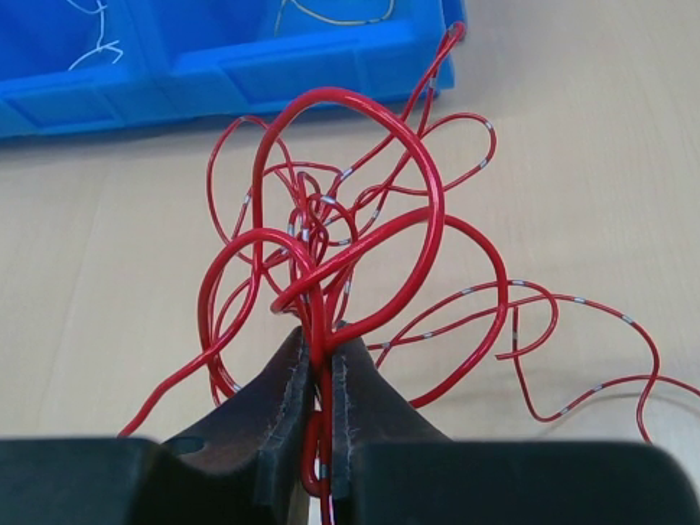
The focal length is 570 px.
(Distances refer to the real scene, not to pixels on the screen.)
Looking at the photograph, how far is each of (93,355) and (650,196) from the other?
273 mm

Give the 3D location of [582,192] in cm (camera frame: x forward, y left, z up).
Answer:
(25.2, -10.3, 3.1)

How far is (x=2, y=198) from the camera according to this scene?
37.6 cm

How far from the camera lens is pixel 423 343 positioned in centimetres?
24.0

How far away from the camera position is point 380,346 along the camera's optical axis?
0.793 feet

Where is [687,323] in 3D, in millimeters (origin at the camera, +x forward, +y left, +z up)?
(212, -127, -23)

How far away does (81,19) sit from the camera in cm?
42.6

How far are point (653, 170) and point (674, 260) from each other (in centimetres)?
4.4

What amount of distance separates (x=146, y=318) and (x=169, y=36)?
14.4 centimetres

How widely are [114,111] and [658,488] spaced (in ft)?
1.130

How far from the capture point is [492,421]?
0.216m

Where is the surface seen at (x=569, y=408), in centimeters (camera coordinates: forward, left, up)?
(21.0, -8.1, -5.4)

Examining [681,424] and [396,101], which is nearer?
[681,424]

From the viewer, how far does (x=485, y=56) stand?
0.308 metres

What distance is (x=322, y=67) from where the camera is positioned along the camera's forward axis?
0.898 feet

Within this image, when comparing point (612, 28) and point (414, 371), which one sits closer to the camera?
point (414, 371)

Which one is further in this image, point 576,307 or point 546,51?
point 546,51

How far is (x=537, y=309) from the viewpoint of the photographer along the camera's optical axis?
23.2 centimetres

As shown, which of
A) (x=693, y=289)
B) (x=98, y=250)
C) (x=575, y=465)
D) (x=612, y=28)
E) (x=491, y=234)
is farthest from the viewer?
(x=98, y=250)

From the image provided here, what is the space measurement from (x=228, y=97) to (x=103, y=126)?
9.4cm

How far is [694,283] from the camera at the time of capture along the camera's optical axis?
219 mm

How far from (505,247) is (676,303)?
69 mm

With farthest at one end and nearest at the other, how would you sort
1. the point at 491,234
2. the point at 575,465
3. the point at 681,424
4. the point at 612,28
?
the point at 612,28 > the point at 491,234 > the point at 681,424 > the point at 575,465
